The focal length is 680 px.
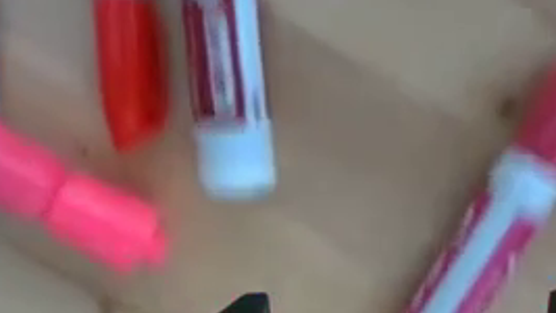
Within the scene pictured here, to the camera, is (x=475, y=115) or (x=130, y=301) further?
(x=130, y=301)

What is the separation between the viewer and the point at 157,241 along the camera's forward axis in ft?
0.565

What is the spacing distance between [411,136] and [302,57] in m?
0.033

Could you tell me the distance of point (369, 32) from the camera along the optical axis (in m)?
0.165

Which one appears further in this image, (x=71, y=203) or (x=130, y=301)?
(x=130, y=301)

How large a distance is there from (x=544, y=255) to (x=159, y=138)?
0.344 ft

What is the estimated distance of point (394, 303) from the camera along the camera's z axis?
18.0cm

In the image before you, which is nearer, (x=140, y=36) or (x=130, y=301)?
(x=140, y=36)

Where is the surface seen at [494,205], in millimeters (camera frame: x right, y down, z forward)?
(51, 11, 156)

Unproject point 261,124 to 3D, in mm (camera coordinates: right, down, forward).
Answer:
(-3, -7, 160)

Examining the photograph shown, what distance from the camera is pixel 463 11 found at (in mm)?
161

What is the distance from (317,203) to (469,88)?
0.048m

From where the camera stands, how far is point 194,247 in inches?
7.23

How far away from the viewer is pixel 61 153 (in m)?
0.181

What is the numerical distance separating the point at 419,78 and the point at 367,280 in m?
0.055

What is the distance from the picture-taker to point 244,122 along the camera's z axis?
157mm

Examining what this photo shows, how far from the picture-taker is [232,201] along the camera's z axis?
17.9 centimetres

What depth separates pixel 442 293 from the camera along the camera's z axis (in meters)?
0.161

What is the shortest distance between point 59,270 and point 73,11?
0.068 metres

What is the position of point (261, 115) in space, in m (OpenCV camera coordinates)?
(-0.003, -0.009, 0.159)

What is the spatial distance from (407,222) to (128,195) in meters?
0.073
